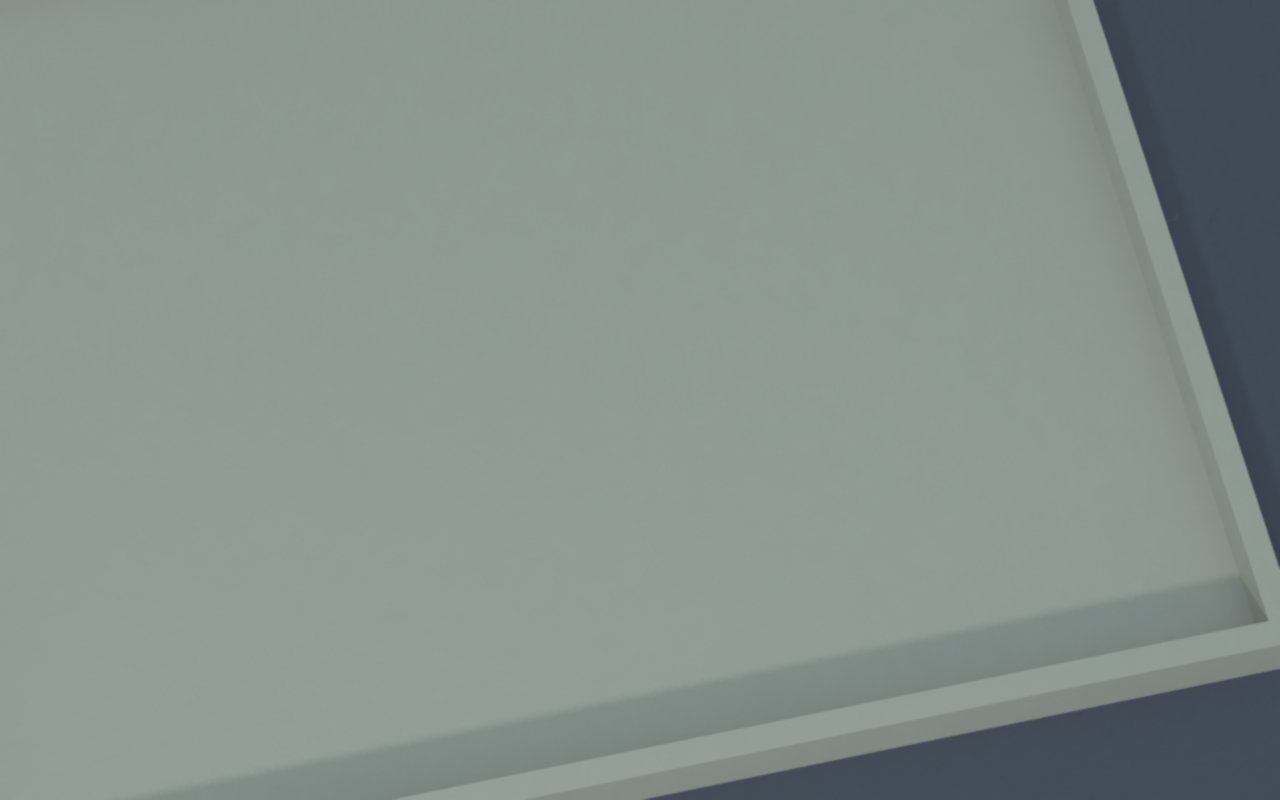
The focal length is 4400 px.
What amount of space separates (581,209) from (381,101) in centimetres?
4.4

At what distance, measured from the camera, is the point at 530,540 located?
0.787 m

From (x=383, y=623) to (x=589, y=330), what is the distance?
0.228 feet

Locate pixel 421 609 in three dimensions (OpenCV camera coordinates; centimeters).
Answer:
(-3.9, 3.7, 78.0)

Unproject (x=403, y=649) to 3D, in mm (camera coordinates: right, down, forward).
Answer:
(-42, 44, 777)

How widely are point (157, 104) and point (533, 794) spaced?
0.158 meters

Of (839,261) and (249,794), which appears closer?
(249,794)

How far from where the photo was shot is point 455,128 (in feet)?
2.704

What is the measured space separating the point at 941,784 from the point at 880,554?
0.144 feet

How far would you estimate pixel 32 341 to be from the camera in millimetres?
800

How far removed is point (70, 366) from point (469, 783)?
108 mm

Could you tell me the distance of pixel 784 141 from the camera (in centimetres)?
82.6

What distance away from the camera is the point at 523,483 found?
79.2 cm

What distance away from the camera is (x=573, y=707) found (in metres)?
0.773

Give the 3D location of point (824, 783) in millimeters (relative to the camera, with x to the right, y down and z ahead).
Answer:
(32, 67, 772)

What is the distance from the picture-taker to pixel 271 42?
2.725 ft

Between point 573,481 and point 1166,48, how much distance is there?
14.8 centimetres

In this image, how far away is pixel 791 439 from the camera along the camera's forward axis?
0.798 m

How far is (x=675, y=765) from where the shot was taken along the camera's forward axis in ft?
2.492
